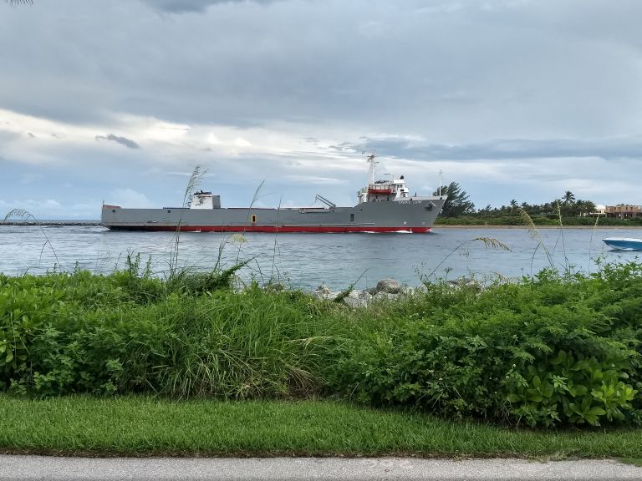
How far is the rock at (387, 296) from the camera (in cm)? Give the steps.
Endpoints: (373, 296), (398, 296)
Actual size ≈ 37.3 cm
Size in pixels = 398 - 373 = 25 px
Focal length ≈ 530 px
Distance from the camera = focal length × actual size / size in pixels = 530 × 37.3 / 25 = 790.8 cm
